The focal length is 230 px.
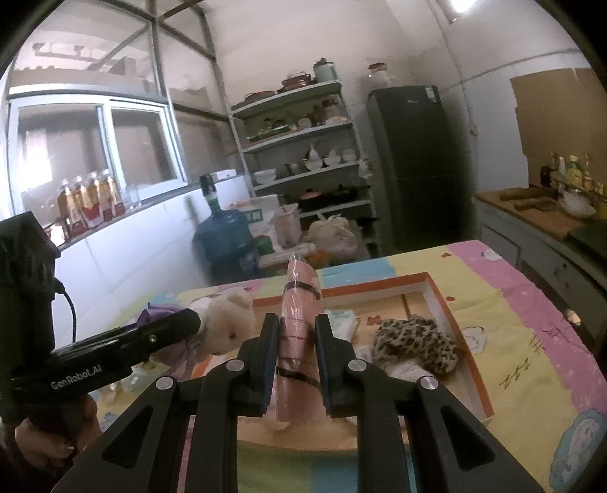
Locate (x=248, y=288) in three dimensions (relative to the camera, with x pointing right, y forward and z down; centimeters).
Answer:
(-10.5, 48.1, 6.0)

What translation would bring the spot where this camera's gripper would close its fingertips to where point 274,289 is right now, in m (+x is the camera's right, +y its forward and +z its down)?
(-0.048, 0.318, 0.022)

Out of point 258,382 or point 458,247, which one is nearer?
point 258,382

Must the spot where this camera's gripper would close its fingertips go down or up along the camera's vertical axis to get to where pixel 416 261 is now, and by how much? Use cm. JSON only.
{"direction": "up", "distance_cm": 3.4}

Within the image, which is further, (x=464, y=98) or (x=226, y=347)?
(x=464, y=98)

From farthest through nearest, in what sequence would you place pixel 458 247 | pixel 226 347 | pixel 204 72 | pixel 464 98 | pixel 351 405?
pixel 204 72 > pixel 464 98 > pixel 458 247 > pixel 226 347 > pixel 351 405

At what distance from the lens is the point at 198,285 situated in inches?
40.49

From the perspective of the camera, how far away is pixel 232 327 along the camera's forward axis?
16.1 centimetres

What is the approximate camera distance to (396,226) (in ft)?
6.334

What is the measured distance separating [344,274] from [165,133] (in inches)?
50.92

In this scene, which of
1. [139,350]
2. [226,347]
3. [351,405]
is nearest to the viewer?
[351,405]

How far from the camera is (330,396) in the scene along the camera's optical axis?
6.9cm

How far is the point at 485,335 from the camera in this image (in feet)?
0.631

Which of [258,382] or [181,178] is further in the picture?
[181,178]

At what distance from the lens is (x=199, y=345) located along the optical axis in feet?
0.492

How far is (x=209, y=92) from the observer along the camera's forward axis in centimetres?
166.9

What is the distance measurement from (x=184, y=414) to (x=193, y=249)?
109.4 cm

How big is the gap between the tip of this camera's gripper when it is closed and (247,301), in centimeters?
5.7

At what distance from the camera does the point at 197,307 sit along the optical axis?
0.156 m

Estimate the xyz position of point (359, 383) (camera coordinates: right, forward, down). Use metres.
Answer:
(0.021, 0.070, 0.042)

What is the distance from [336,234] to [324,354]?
100.4 centimetres

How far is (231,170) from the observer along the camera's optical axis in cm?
166.9

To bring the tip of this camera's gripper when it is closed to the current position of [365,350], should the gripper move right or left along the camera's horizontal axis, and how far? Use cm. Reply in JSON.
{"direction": "right", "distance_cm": 6.7}

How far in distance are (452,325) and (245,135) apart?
2.218m

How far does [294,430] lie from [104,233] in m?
0.763

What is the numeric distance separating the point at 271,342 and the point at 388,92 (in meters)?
1.865

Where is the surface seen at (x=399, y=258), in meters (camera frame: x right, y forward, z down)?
(0.194, 0.422, -0.003)
